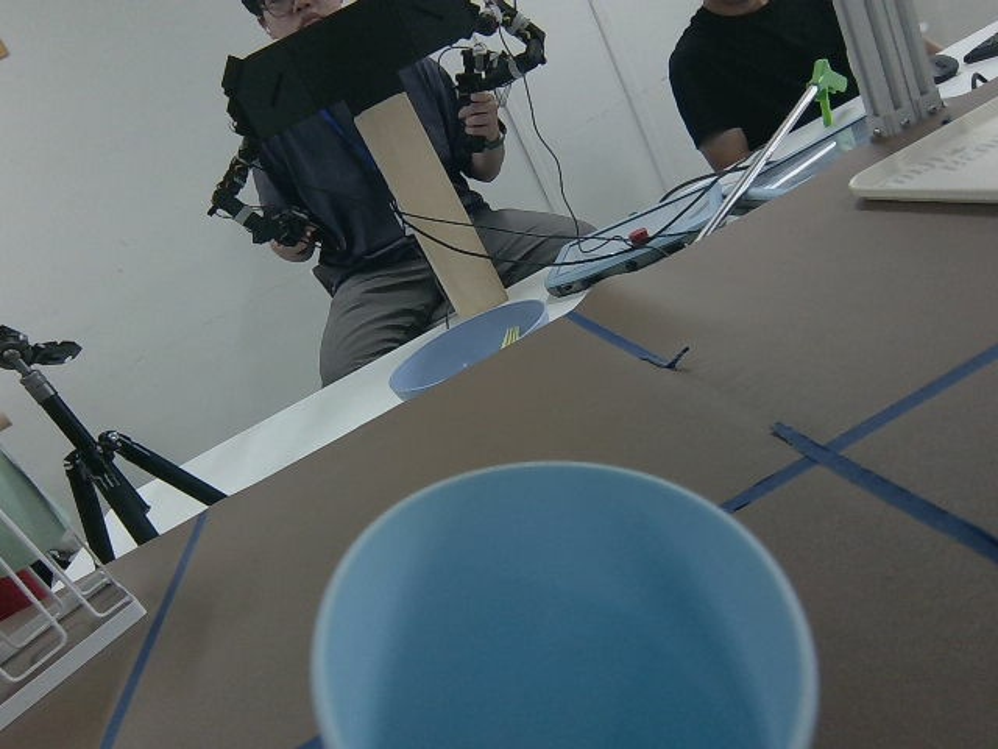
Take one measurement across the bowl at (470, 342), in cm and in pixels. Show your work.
Physical span: about 19.8 cm
Edges: (390, 385), (542, 303)
Span in the image = sqrt((542 - 390)^2 + (385 - 303)^2) = 173 px
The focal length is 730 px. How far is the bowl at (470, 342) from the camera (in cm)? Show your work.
Depth = focal length * physical span / span in the image = 730 * 19.8 / 173 = 83.5 cm
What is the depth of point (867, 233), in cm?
55.1
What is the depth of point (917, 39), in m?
0.69
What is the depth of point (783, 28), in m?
1.60
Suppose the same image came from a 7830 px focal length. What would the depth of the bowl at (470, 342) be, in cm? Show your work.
Depth = focal length * physical span / span in the image = 7830 * 19.8 / 173 = 896.2 cm
